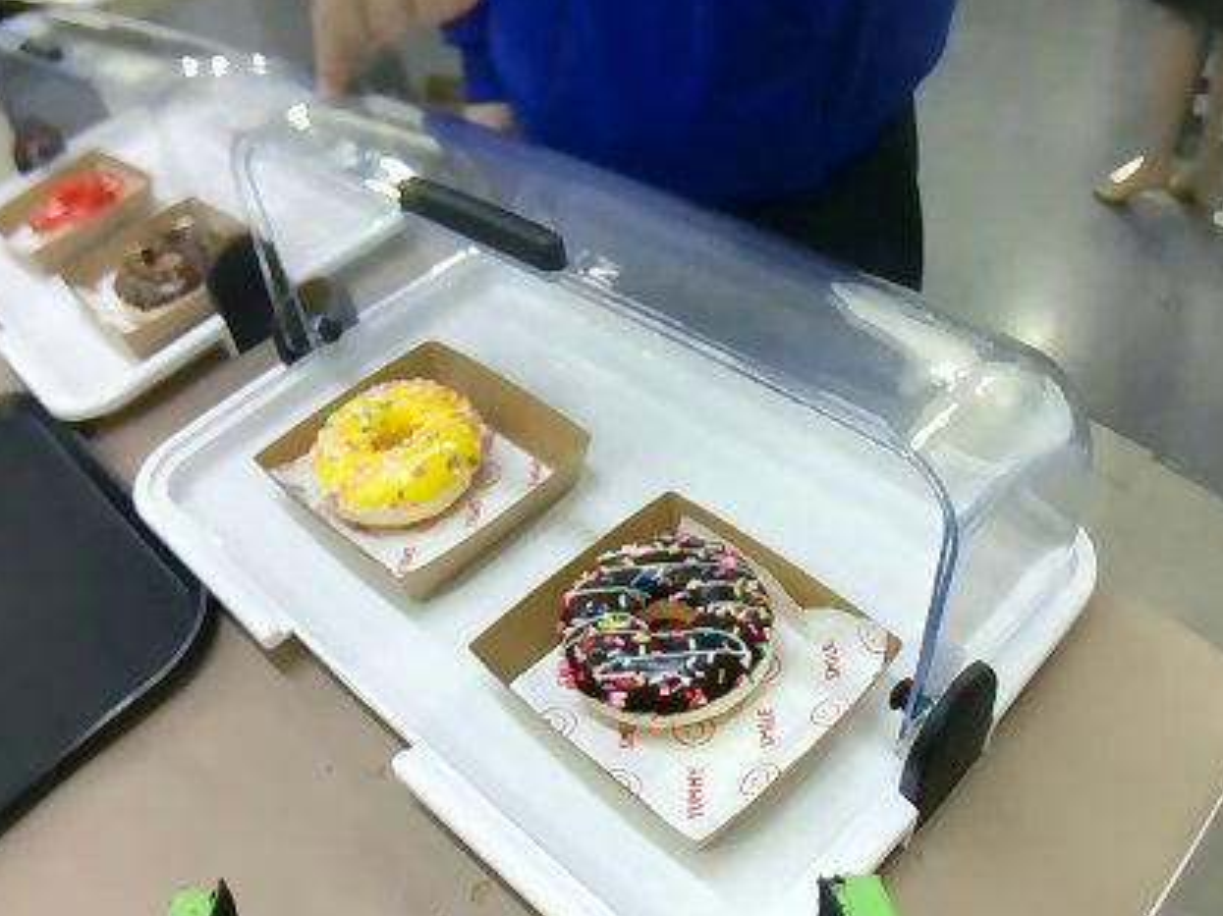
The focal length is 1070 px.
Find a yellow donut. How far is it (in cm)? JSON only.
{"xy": [402, 452], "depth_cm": 54.7}
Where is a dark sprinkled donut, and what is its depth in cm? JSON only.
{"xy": [664, 628], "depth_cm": 45.2}
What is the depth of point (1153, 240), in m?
2.259
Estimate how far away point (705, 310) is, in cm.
35.7
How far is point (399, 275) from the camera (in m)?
0.676
